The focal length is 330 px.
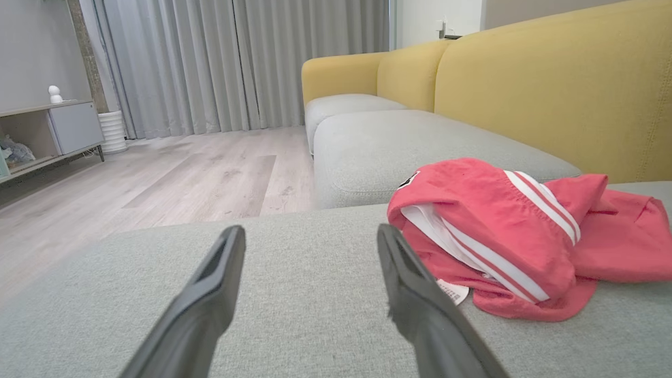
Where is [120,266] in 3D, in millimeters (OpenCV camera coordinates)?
(-249, 89, 356)

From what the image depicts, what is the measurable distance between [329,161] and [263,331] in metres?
0.667

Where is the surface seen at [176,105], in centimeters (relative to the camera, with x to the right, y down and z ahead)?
(-174.8, -92.3, 355.2)

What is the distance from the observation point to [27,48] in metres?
2.270

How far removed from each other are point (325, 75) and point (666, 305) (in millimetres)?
2774

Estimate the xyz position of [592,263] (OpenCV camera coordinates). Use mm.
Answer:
(201, 59, 268)

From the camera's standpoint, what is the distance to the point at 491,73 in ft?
3.879

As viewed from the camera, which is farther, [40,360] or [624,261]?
[624,261]

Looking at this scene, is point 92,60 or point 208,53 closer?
point 92,60

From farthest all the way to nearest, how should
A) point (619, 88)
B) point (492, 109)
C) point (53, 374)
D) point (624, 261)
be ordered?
point (492, 109), point (619, 88), point (624, 261), point (53, 374)

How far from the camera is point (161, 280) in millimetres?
317

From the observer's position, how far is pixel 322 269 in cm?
31.6

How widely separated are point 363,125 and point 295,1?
277.5 centimetres

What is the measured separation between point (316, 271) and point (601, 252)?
0.783 feet

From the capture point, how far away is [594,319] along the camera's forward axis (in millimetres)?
242

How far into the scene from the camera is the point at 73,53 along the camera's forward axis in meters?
2.791

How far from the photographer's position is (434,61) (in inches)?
66.67

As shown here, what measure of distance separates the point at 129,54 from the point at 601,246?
4157 millimetres

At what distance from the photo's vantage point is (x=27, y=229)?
1367mm

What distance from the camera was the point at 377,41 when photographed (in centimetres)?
356.0

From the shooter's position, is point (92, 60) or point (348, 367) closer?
point (348, 367)

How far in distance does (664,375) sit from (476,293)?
11.7cm

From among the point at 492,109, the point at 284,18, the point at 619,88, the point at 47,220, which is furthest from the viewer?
the point at 284,18
